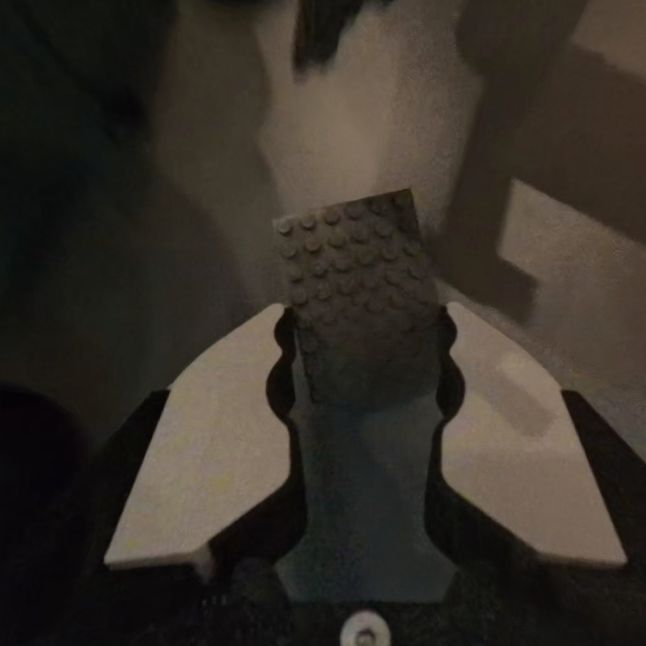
[request] So how far away from us is the surface at (416, 584) in this picture?
(a) 3.6cm
(b) 7.3cm
(c) 14.8cm
[reply] c
[request] Estimate the distance from the camera to the surface at (118, 408).
(a) 47.2cm
(b) 21.8cm
[reply] b
[request] Could you estimate how far the surface at (387, 97) is from the camera?
(a) 29.0cm
(b) 49.2cm
(c) 10.0cm
(d) 17.1cm
[reply] d
[request] What's the camera depth reading for the surface at (545, 256)?
(a) 26.8cm
(b) 14.0cm
[reply] b
[request] The surface at (292, 270) — depth?
(a) 20.0cm
(b) 13.5cm
(c) 29.5cm
[reply] b
[request] Need depth of the surface at (86, 352) from the camera.
(a) 42.0cm
(b) 76.4cm
(c) 23.1cm
[reply] c
[request] Tell me the distance from the viewpoint to the surface at (636, 157).
(a) 25.7cm
(b) 99.6cm
(c) 13.0cm
(d) 50.6cm
[reply] c
